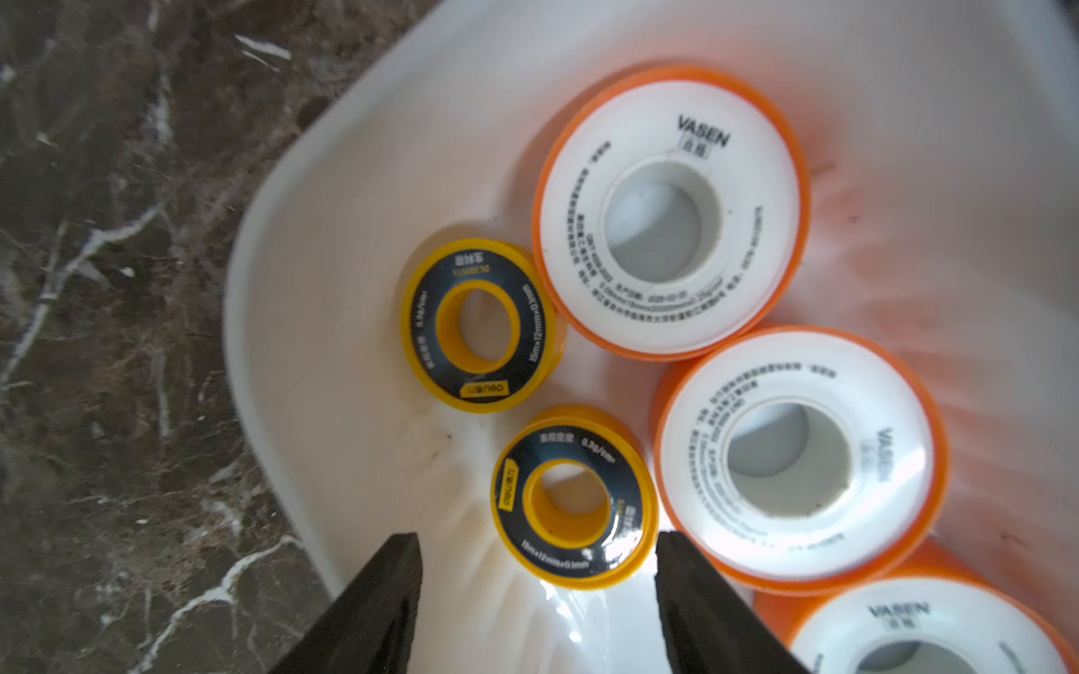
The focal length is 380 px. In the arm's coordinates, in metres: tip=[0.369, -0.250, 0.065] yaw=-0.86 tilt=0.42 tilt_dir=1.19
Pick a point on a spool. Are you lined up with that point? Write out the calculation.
Spool: at (574, 495)
Going straight down, the gripper lands at: (562, 466)
Error right in the image ≈ 0.004 m
Error up in the image ≈ -0.010 m
Image right, in the arm's axes = (cos(yaw), sin(yaw)) = (cos(-0.86), sin(-0.86)) = (0.652, -0.758)
Image up, in the arm's axes = (-sin(yaw), cos(yaw)) = (0.758, 0.652)
Move = error right × image right + error up × image up = 0.004 × (0.652, -0.758) + (-0.010) × (0.758, 0.652) = (-0.005, -0.010) m
New position = tip + move = (0.369, -0.250) + (-0.005, -0.010) = (0.364, -0.260) m
Length of the move = √((-0.005)² + (-0.010)²) = 0.011 m
Lined up (within 0.02 m)? 0.011 < 0.02, so yes
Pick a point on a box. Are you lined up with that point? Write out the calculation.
Box: at (279, 327)
Going straight down, the gripper lands at: (562, 466)
Error right in the image ≈ -0.065 m
Error up in the image ≈ 0.052 m
Image right, in the arm's axes = (cos(yaw), sin(yaw)) = (cos(-0.86), sin(-0.86)) = (0.652, -0.758)
Image up, in the arm's axes = (-sin(yaw), cos(yaw)) = (0.758, 0.652)
Move = error right × image right + error up × image up = -0.065 × (0.652, -0.758) + 0.052 × (0.758, 0.652) = (-0.003, 0.083) m
New position = tip + move = (0.369, -0.250) + (-0.003, 0.083) = (0.366, -0.167) m
Length of the move = √((-0.003)² + 0.083²) = 0.083 m
Lined up (within 0.02 m)? 0.083 ≥ 0.02, so no
